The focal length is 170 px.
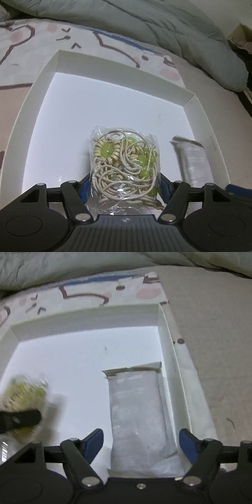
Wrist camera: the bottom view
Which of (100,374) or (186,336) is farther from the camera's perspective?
(186,336)

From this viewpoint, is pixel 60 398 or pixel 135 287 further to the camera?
pixel 135 287

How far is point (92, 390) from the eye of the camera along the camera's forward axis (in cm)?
23.8

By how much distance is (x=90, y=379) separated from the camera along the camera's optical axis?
0.823 feet

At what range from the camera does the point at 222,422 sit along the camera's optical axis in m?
0.204

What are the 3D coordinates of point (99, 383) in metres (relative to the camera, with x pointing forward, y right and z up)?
(0.244, -0.038, -0.008)

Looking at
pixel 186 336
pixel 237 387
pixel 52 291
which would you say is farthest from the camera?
pixel 52 291

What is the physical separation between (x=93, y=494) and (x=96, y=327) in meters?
0.305

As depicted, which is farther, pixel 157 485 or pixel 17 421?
pixel 17 421

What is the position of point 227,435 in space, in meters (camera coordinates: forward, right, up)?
(0.192, 0.133, -0.075)

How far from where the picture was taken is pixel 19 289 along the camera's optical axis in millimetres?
587

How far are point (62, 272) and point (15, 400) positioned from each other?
58.3 centimetres

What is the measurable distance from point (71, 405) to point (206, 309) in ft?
1.220

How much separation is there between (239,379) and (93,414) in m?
0.235

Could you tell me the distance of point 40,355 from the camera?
29.8 cm

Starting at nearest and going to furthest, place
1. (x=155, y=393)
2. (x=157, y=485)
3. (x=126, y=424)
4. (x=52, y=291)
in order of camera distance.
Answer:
1. (x=157, y=485)
2. (x=126, y=424)
3. (x=155, y=393)
4. (x=52, y=291)

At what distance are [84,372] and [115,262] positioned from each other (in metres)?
0.503

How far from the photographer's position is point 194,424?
7.08 inches

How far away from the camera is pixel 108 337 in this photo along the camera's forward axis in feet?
0.994

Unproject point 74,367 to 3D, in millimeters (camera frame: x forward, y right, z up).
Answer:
(267, -82, 16)

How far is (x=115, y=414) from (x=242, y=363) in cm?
24.2

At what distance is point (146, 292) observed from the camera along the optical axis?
385 millimetres

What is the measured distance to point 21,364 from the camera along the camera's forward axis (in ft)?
0.957
